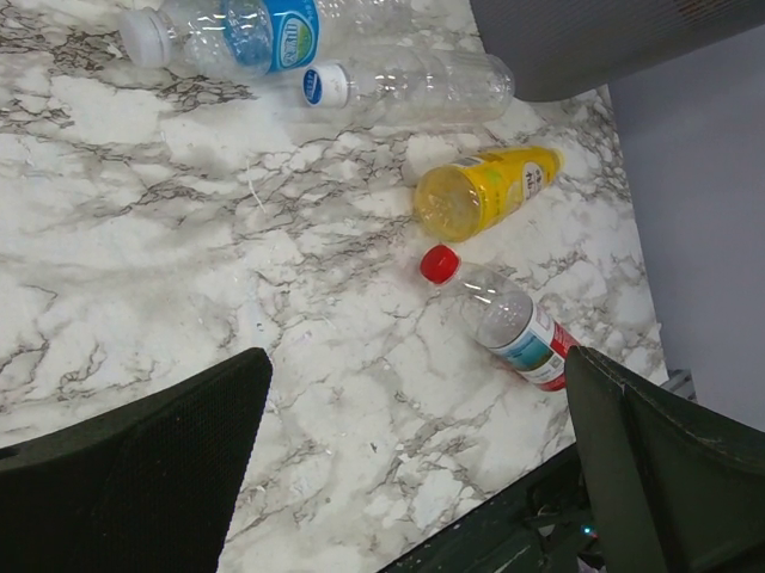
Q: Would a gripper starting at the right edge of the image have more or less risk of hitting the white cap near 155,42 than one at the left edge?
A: Less.
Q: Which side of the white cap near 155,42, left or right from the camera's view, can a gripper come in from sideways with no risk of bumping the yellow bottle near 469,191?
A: Left.
